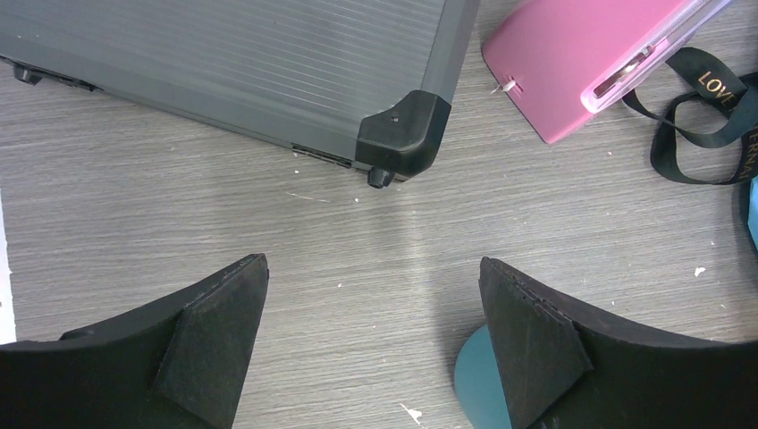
How far is the black ribbon at pixel (728, 91) in front of your fingers, counting only the gripper's forward direction? -> About 20.7 cm along the axis.
How far do the fingertips need to slide left or right to match up with the black ribbon at pixel (728, 91)? -> Estimate: 30.1 cm right.
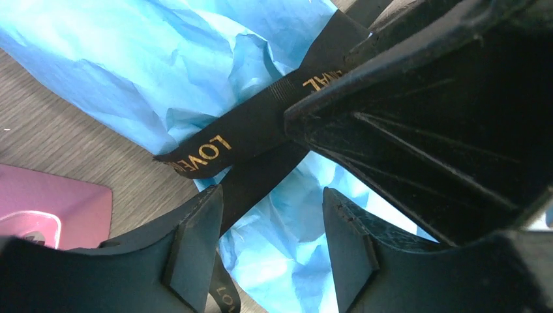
How far is the blue paper wrap at pixel (154, 62) in front of your fingers, counting only the gripper's forward direction? -> About 3.2 cm along the axis.
How far do the fingertips need to slide left or right to match up with the pink metronome at pixel (54, 207)? -> Estimate: 11.2 cm left.
